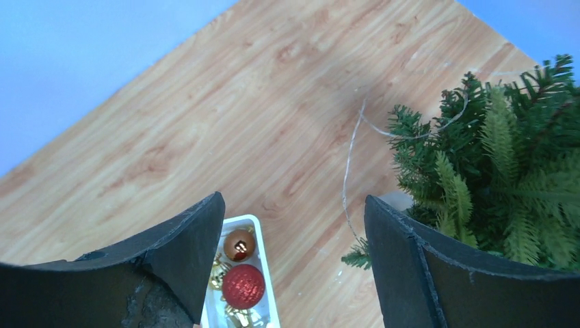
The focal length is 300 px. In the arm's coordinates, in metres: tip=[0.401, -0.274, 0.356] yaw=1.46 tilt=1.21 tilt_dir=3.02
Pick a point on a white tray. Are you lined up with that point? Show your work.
White tray: at (244, 219)
Going straight down, the gripper lands at: (286, 243)
Gap right in the picture: about -0.060 m
Gap up in the picture: about 0.029 m
Picture right, in the arm's axes = (cos(yaw), sin(yaw)) = (cos(1.46), sin(1.46)) = (0.111, 0.994)
Picture up, in the arm's axes = (-sin(yaw), cos(yaw)) = (-0.994, 0.111)
Move = gap right * picture right + gap up * picture up = -0.060 * (0.111, 0.994) + 0.029 * (-0.994, 0.111) = (-0.035, -0.056) m
Target = tip + move = (0.401, -0.274) + (-0.035, -0.056) = (0.366, -0.330) m
Distance to move = sqrt((-0.035)^2 + (-0.056)^2) = 0.066 m
Lined up (within 0.02 m)? 0.066 >= 0.02, so no
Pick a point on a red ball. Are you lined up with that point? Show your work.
Red ball: at (244, 283)
Going straight down, the gripper lands at: (286, 243)
Gap right in the picture: about -0.053 m
Gap up in the picture: about -0.055 m
Picture right, in the arm's axes = (cos(yaw), sin(yaw)) = (cos(1.46), sin(1.46)) = (0.111, 0.994)
Picture up, in the arm's axes = (-sin(yaw), cos(yaw)) = (-0.994, 0.111)
Move = gap right * picture right + gap up * picture up = -0.053 * (0.111, 0.994) + (-0.055) * (-0.994, 0.111) = (0.049, -0.059) m
Target = tip + move = (0.401, -0.274) + (0.049, -0.059) = (0.450, -0.333) m
Distance to move = sqrt(0.049^2 + (-0.059)^2) = 0.077 m
Lined up (within 0.02 m)? 0.077 >= 0.02, so no
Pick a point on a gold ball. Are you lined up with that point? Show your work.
Gold ball: at (240, 242)
Going straight down, the gripper lands at: (286, 243)
Gap right in the picture: about -0.066 m
Gap up in the picture: about -0.001 m
Picture right, in the arm's axes = (cos(yaw), sin(yaw)) = (cos(1.46), sin(1.46)) = (0.111, 0.994)
Picture up, in the arm's axes = (-sin(yaw), cos(yaw)) = (-0.994, 0.111)
Move = gap right * picture right + gap up * picture up = -0.066 * (0.111, 0.994) + (-0.001) * (-0.994, 0.111) = (-0.006, -0.066) m
Target = tip + move = (0.401, -0.274) + (-0.006, -0.066) = (0.395, -0.340) m
Distance to move = sqrt((-0.006)^2 + (-0.066)^2) = 0.066 m
Lined up (within 0.02 m)? 0.066 >= 0.02, so no
